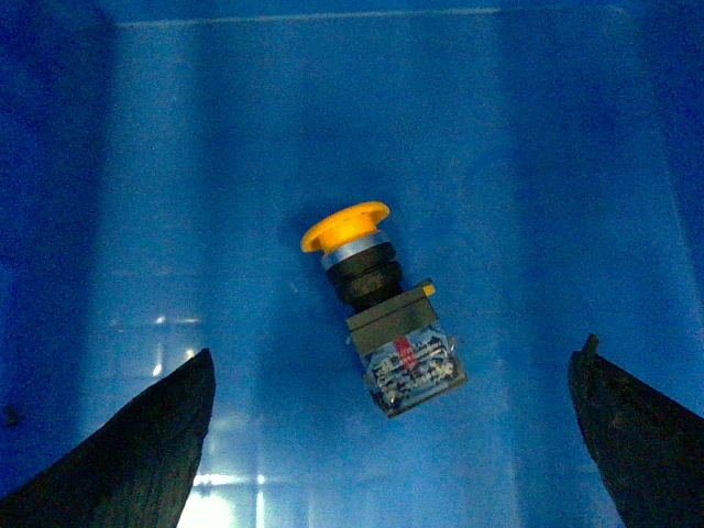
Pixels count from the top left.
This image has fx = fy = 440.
> Camera-to-point at (x=414, y=435) range?
1) 8.1 cm 2) 17.7 cm 3) 3.7 cm 4) 39.0 cm
2)
> Camera-to-point at (x=455, y=80) range?
1) 90.7 cm 2) 22.4 cm 3) 182.2 cm 4) 45.1 cm
2)
> Camera-to-point at (x=327, y=369) range?
1) 18.2 cm 2) 31.5 cm
1)
